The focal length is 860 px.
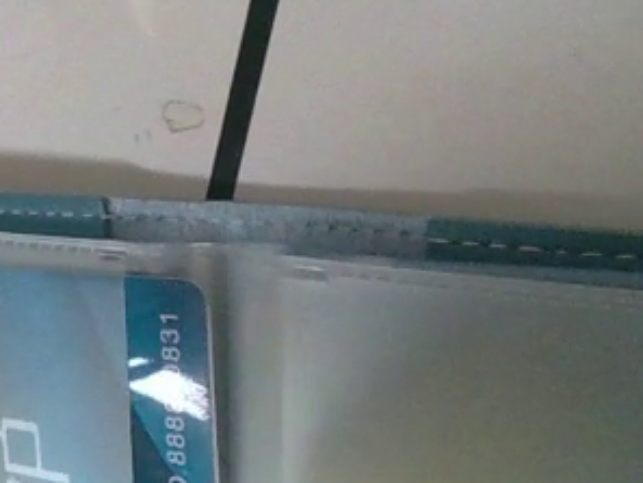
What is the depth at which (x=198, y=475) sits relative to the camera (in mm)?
110

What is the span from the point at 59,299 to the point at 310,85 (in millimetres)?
47

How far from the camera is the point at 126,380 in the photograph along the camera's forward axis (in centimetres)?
11.3

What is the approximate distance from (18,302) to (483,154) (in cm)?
6.9

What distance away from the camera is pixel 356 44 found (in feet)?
0.324

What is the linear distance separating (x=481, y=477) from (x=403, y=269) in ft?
0.082

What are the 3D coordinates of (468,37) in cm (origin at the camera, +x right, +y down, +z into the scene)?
(1.6, -2.2, 9.3)

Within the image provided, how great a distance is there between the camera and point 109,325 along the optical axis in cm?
11.3

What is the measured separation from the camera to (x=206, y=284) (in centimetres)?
10.8

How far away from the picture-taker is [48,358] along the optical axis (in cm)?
11.9

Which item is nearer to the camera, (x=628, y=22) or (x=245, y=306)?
(x=628, y=22)

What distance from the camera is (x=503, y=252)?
94 mm

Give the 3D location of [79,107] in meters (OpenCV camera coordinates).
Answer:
(-0.034, -0.019, 0.117)

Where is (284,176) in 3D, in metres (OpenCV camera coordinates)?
(-0.005, -0.008, 0.105)

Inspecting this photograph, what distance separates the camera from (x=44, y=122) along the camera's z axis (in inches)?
4.74

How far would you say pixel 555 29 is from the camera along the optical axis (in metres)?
0.090

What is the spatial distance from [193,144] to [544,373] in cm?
5.1

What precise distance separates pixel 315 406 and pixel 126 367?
26 millimetres

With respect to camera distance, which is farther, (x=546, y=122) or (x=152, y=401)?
(x=152, y=401)

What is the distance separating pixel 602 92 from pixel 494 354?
0.098 feet
